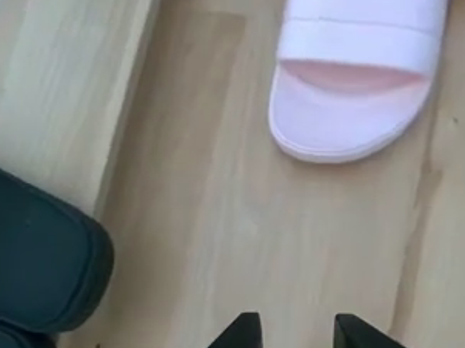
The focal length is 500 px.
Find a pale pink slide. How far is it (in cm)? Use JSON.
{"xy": [365, 6], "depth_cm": 29.2}
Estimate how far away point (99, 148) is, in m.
0.320
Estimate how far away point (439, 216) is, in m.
0.314
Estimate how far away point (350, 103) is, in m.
0.312
